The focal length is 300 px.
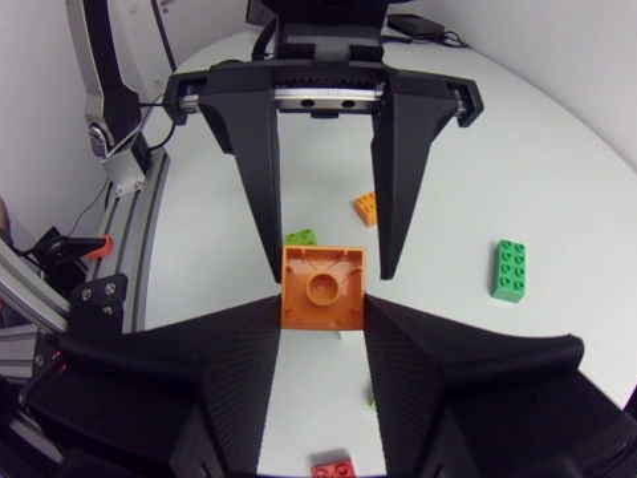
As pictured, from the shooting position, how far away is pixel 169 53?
2.072 meters

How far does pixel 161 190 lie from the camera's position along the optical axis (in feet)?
1.403

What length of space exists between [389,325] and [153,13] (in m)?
2.880

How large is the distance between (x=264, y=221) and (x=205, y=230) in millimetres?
285

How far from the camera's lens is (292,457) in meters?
0.200

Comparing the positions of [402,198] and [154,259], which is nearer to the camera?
[402,198]

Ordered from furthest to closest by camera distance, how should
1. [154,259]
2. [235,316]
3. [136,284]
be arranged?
1. [154,259]
2. [136,284]
3. [235,316]

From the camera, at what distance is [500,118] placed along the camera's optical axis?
0.464m

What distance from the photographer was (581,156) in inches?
14.96

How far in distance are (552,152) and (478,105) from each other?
0.424m

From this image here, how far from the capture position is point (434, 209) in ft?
1.130

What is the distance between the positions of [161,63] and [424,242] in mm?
2860

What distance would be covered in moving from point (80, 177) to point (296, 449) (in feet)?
5.947

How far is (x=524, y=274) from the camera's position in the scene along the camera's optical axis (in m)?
0.252

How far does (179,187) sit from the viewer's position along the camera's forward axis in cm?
43.3

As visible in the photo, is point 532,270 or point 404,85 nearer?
point 404,85

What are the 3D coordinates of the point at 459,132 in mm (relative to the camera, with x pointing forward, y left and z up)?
(443, -236, 177)

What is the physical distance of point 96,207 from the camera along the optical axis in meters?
1.408

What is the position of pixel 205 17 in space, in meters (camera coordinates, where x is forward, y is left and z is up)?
(1.952, 1.000, 1.882)

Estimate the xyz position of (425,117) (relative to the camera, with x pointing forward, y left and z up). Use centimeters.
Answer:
(11.1, -4.4, 4.9)

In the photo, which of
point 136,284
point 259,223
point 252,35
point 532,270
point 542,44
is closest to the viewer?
point 259,223

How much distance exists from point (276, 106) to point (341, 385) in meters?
0.218

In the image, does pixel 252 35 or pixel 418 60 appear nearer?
pixel 418 60
